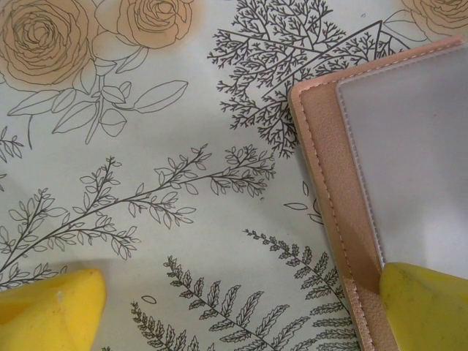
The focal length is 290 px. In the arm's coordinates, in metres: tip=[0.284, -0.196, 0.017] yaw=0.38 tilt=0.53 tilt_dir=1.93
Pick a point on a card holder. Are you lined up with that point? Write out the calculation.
Card holder: pixel (382, 123)
Where the gripper would land: (241, 277)
Gap right in the picture: about 0.048 m
Gap up in the picture: about 0.051 m
Picture right, in the arm's axes = (cos(yaw), sin(yaw)) = (cos(0.38), sin(0.38)) = (0.929, 0.371)
Picture up, in the arm's axes = (-sin(yaw), cos(yaw)) = (-0.371, 0.929)
Move = gap right * picture right + gap up * picture up = 0.048 * (0.929, 0.371) + 0.051 * (-0.371, 0.929) = (0.026, 0.065) m
Target = tip + move = (0.284, -0.196) + (0.026, 0.065) = (0.310, -0.131) m
Length of the move = sqrt(0.026^2 + 0.065^2) = 0.070 m
Lined up (within 0.02 m)? 0.070 >= 0.02, so no
